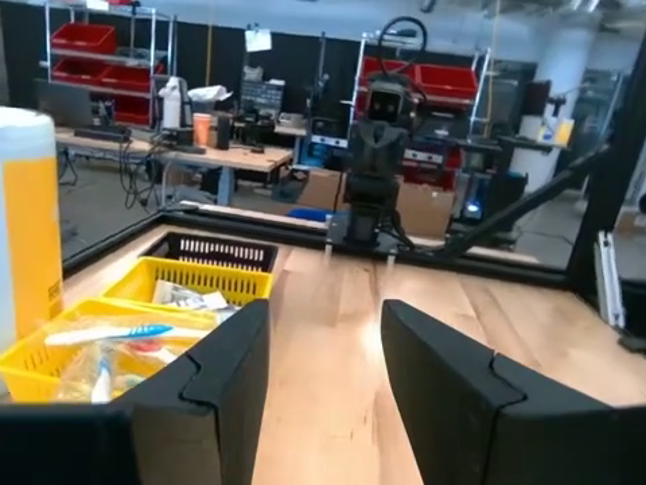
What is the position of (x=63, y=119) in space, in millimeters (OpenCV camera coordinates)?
(-1416, -674, 2269)

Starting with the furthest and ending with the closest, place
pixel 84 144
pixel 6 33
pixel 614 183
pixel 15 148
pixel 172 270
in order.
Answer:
pixel 6 33
pixel 84 144
pixel 614 183
pixel 172 270
pixel 15 148

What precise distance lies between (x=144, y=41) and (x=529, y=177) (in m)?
4.17

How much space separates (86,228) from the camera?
119.10 inches

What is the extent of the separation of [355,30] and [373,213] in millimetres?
4293

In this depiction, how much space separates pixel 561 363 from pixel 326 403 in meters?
0.30

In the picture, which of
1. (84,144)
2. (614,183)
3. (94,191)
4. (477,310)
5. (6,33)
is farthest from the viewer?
(6,33)

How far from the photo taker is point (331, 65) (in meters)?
4.50

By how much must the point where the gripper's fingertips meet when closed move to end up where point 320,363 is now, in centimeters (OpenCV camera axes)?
(-0.4, 10.1, 32.9)

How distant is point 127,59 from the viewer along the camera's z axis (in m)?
4.59

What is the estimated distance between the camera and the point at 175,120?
2.44m

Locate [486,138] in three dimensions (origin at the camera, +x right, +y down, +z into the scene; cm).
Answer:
(149.0, -95.6, 412.1)

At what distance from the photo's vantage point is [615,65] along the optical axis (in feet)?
13.91

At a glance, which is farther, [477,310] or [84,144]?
[84,144]

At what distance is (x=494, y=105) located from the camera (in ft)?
14.69

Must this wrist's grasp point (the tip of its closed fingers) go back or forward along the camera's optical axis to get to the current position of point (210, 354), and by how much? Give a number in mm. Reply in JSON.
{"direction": "back", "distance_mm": 36}

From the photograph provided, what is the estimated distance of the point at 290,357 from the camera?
0.44 m

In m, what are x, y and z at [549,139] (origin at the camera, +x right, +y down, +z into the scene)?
(1.902, -0.867, 3.817)

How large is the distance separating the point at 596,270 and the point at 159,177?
409.8 cm

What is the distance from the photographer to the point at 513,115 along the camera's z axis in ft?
14.38

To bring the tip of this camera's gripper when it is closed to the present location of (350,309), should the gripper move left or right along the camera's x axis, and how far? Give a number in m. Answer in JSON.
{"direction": "right", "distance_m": 0.033}

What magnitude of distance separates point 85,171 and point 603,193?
4.89 meters

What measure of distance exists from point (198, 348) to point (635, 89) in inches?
31.28

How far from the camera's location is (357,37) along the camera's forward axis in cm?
449.7

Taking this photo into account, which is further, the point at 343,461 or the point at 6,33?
the point at 6,33

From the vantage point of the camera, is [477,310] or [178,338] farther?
[477,310]

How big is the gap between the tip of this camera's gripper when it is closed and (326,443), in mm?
262
